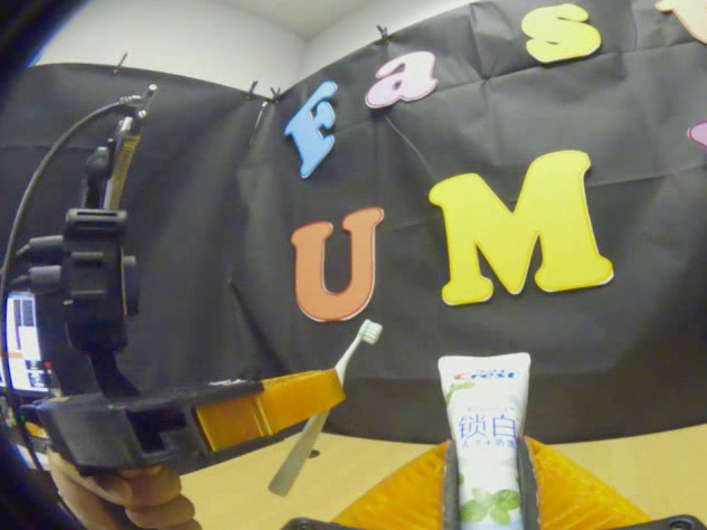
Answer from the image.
Which object, the white toothpaste tube at x=486, y=439 or the surface at x=361, y=351, has more distance to the camera? Answer in a sentence.
The farther one is the surface at x=361, y=351.
Which object, the surface at x=281, y=158 or the surface at x=687, y=388, has more distance to the camera? Answer in a sentence.
The farther one is the surface at x=281, y=158.
Which object, the surface at x=481, y=439 or the surface at x=305, y=48, has more distance to the camera? Answer in a sentence.
The farther one is the surface at x=305, y=48.
